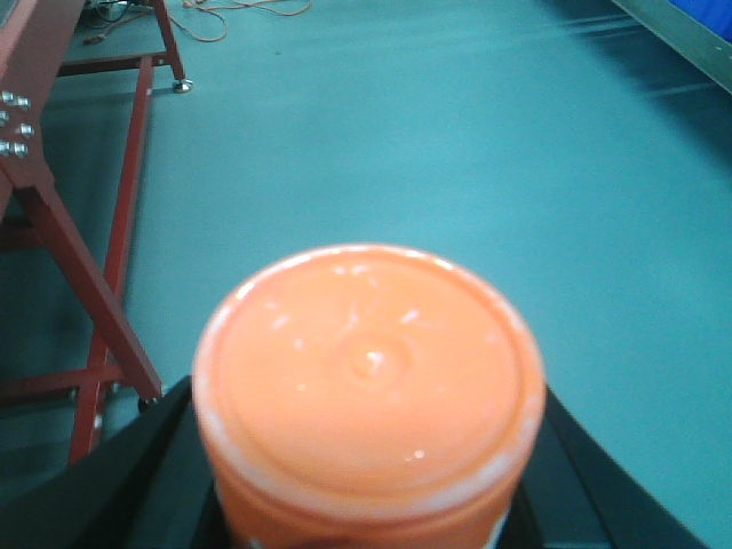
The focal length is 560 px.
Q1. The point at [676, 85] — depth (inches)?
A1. Seen from the camera, the point at [676, 85] lies at a depth of 83.6 in.

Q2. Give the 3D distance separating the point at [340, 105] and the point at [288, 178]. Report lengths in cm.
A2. The point at [288, 178] lies at a distance from the point at [340, 105] of about 46.4 cm.

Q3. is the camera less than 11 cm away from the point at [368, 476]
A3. yes

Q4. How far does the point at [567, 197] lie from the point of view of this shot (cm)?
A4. The range from the camera to the point at [567, 197] is 167.8 cm.

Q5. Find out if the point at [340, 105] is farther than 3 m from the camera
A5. no

